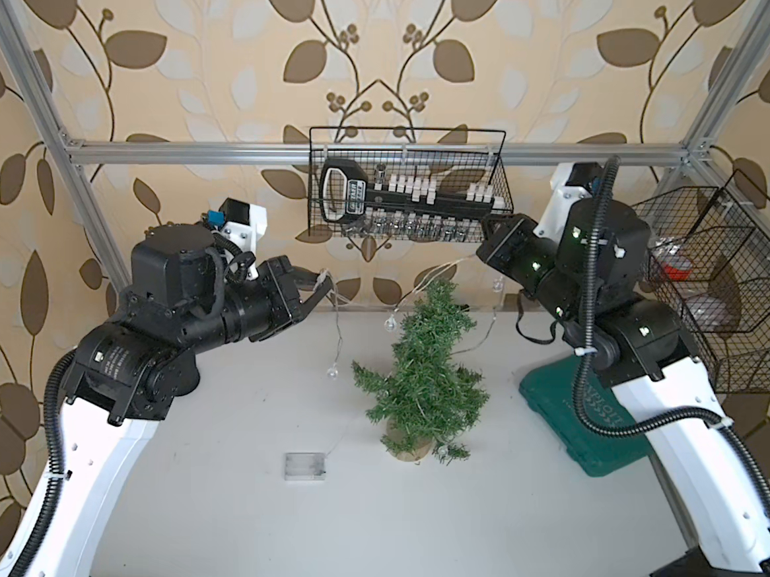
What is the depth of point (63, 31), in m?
0.80
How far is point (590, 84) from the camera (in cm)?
84.6
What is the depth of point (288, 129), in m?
0.92
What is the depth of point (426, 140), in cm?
93.0
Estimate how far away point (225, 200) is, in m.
0.52
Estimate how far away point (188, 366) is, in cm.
42.4
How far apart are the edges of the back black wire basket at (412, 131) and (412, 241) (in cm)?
21.6
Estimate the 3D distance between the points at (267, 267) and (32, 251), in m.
0.63
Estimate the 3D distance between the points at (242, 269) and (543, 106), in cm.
72.4
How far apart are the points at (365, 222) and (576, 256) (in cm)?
49.3
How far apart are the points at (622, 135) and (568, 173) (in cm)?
52.7
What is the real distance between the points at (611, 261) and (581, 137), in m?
0.64
